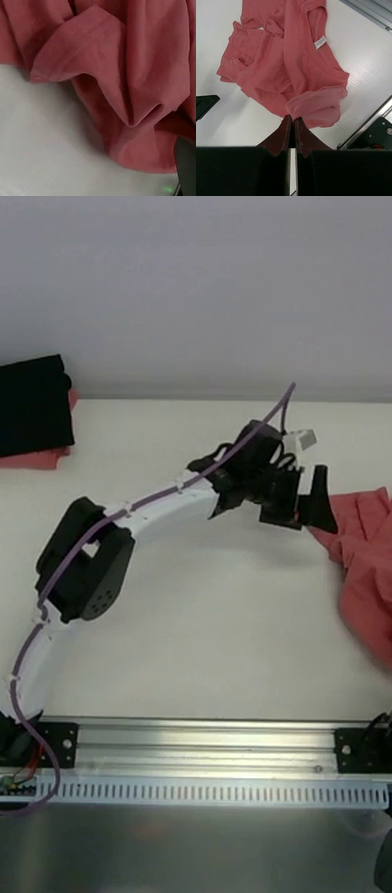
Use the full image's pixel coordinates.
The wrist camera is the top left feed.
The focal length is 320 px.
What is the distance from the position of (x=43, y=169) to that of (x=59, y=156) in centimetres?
1.9

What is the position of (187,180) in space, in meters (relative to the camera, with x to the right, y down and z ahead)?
(0.037, 0.035, 0.132)

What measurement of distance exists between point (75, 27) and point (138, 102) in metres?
0.068

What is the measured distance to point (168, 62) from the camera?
0.248 metres

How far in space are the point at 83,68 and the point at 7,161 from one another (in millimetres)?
89

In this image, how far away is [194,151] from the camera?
12.6 centimetres

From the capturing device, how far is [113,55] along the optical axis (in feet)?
0.756

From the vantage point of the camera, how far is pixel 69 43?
212 mm

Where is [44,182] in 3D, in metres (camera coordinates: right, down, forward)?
(-0.044, 0.070, 0.257)

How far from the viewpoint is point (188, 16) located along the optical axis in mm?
308

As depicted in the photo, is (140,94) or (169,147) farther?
(169,147)

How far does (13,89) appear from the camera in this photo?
9.01 inches

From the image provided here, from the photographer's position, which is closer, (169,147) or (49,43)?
(49,43)

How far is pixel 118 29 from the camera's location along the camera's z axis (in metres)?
0.242

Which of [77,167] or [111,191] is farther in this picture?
[111,191]

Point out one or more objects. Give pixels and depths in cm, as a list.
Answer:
- shirt (91, 13): 23.3 cm

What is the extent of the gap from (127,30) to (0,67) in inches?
3.89

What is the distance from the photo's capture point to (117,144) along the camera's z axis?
277 millimetres
